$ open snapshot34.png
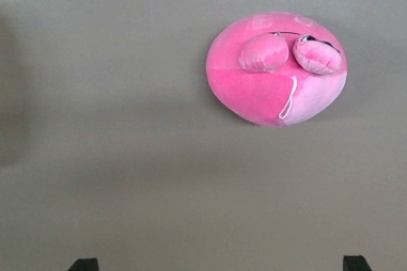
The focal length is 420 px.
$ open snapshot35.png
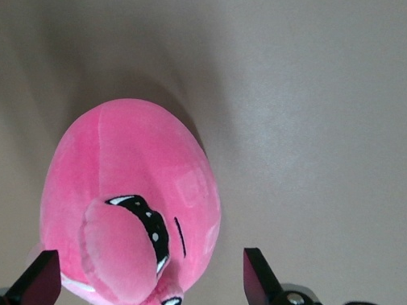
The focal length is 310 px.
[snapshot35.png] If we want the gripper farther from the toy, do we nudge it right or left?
right
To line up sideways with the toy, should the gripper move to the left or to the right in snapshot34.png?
right
